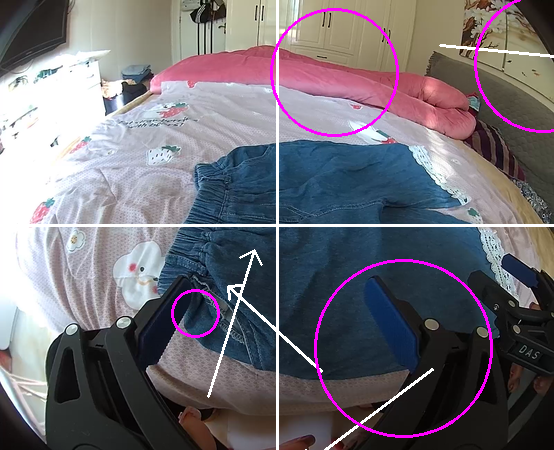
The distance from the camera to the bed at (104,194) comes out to 25.0 cm.
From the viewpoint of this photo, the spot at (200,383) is 14.1 cm away.
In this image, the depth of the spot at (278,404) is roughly 13.5 cm.
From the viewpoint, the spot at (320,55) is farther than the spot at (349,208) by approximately 179.9 cm.
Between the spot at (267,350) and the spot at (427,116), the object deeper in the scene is the spot at (427,116).
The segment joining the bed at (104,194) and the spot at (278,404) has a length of 35.8 cm.
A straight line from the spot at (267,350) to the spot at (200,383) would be 8.0 cm long.
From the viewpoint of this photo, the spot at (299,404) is 13.5 cm away.
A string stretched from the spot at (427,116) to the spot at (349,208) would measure 84.0 cm.
